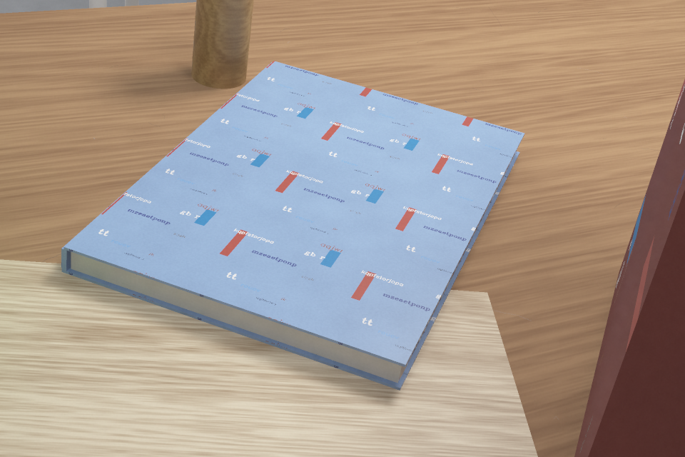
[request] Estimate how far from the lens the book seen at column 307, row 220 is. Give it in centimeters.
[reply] Depth: 41.5cm.
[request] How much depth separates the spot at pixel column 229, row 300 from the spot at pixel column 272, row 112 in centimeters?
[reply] by 11.7cm
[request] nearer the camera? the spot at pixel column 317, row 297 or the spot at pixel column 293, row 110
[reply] The spot at pixel column 317, row 297.
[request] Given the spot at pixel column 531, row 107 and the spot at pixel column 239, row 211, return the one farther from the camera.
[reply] The spot at pixel column 531, row 107 is the farther one.
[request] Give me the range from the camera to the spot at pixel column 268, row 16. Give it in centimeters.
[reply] That's 60.4cm.
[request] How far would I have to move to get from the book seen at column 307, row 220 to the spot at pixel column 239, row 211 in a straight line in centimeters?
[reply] About 2.6cm apart.
